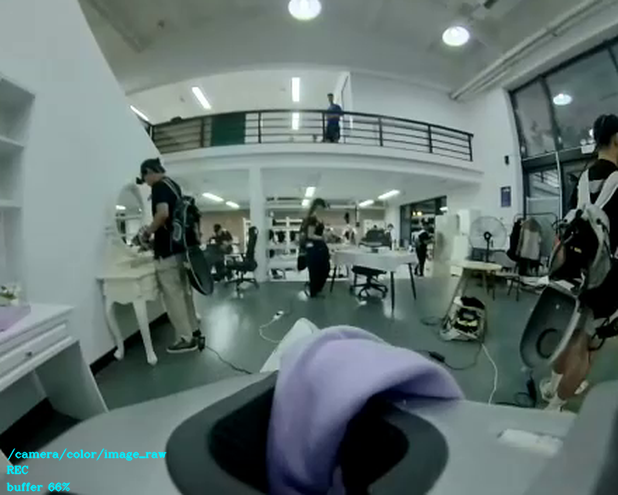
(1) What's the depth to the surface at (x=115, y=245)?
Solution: ~1.51 meters
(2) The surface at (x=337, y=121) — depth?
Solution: ~4.34 meters
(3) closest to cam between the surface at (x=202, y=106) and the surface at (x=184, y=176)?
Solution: The surface at (x=184, y=176)
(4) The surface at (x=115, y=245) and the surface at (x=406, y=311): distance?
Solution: ~3.29 meters
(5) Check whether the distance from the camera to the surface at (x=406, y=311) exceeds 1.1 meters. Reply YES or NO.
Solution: YES
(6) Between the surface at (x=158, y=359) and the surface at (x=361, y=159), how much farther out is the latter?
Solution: ~2.75 meters
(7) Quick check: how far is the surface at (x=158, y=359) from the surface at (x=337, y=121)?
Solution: ~5.09 meters
